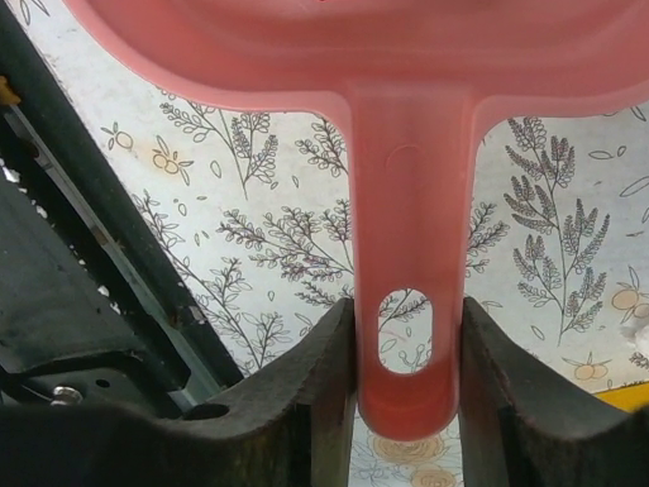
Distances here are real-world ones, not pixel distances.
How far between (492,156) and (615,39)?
6.1 centimetres

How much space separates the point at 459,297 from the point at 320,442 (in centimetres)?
5.5

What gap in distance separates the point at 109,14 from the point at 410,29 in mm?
66

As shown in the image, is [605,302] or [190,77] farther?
[605,302]

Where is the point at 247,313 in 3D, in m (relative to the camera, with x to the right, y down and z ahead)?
(-0.032, 0.030, 0.241)

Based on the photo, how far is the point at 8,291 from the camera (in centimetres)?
24.7

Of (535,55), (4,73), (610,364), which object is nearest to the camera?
(535,55)

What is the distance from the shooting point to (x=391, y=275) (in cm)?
11.9

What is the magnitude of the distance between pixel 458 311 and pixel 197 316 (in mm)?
160

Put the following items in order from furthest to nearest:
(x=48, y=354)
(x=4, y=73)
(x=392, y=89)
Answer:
(x=48, y=354) > (x=4, y=73) > (x=392, y=89)

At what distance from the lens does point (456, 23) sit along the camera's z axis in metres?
0.130

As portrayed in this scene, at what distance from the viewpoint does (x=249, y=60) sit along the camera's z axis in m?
0.126

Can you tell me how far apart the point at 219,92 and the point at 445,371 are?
7.9cm

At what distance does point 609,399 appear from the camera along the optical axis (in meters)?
0.242

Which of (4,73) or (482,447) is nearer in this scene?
(482,447)

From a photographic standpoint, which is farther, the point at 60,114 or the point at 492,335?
the point at 60,114

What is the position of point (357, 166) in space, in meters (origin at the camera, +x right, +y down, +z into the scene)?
(0.007, -0.016, 0.110)

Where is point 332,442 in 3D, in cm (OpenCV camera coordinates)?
(0.2, 3.2, 9.0)

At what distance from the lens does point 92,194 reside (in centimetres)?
22.1

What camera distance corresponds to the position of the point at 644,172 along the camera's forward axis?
0.171 metres

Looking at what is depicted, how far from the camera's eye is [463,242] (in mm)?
115

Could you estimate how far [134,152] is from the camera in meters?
0.197

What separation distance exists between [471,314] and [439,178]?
0.109 ft
